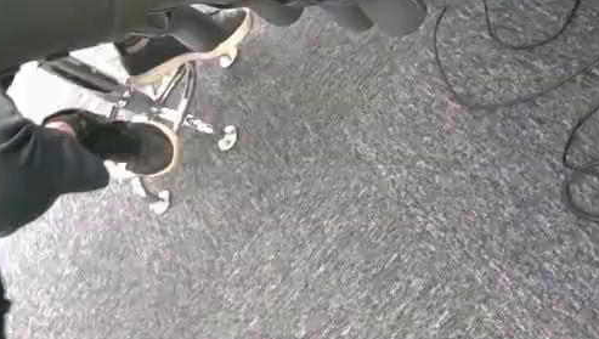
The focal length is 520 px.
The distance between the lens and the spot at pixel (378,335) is 69 cm.
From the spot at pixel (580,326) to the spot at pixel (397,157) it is 33 cm.
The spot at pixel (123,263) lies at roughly 113 cm from the camera.
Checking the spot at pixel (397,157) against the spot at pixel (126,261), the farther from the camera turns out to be the spot at pixel (126,261).
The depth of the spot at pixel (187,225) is 103 cm.
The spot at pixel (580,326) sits 54 cm from the camera.
